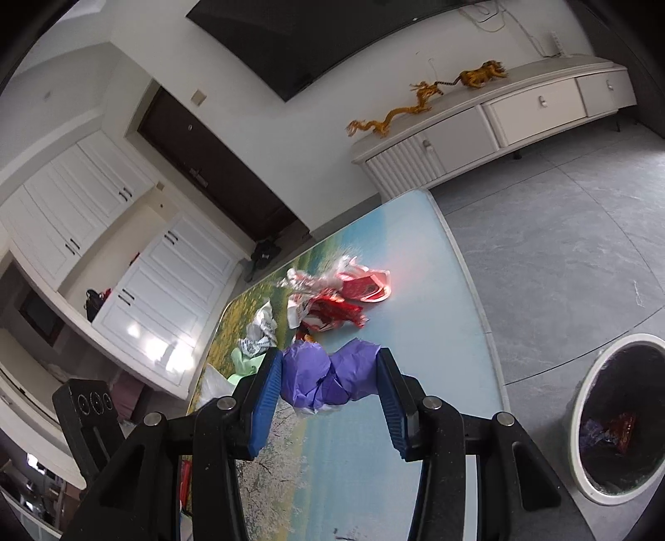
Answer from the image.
From the camera, how far is the spot at (418,121), in centimeters? Just the number. -> 83.4
Can you see whether the spot at (175,383) or the crumpled purple wrapper at (328,377) is farther from the camera? -> spot at (175,383)
From where the camera stands, is the spot at (332,78) or the spot at (156,400) closer? -> spot at (332,78)
Give me the depth of the spot at (227,140). (Unit: centimeters) Just the number. -> 125.9
the camera and the spot at (320,366) less than 7 cm apart? -> No.
How far away does the spot at (296,152) sit from the point where this was shot, in centimeters? Just the number. -> 128.0
